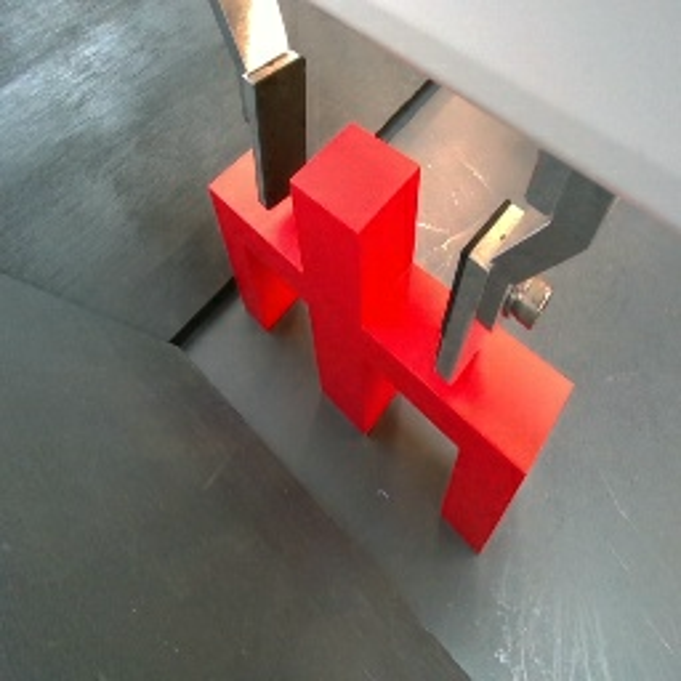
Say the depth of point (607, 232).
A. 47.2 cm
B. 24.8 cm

B.

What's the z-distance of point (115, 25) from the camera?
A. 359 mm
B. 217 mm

B.

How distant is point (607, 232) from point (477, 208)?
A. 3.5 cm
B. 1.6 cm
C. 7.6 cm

C.

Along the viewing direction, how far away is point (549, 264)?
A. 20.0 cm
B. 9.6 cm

B.

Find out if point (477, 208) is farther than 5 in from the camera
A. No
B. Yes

B.

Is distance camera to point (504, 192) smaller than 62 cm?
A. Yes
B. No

A.

